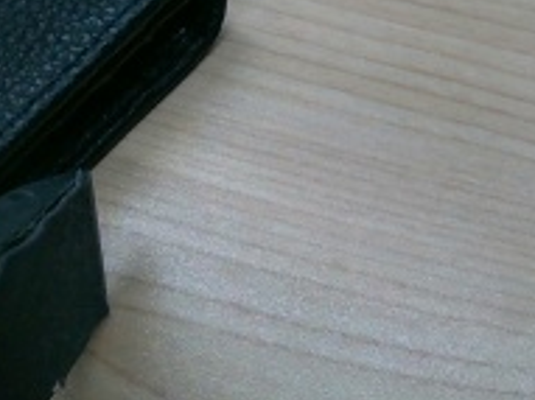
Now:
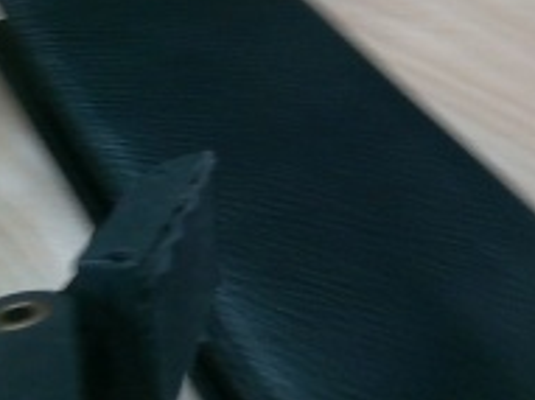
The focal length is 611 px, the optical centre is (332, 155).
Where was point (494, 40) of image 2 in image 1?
out of view
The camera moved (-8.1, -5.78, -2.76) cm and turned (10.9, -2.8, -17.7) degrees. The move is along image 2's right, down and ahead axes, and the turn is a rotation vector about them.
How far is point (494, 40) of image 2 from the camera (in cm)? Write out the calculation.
Same point in image 1: out of view, so can't triangulate
Depth by eye: about 22.2 cm
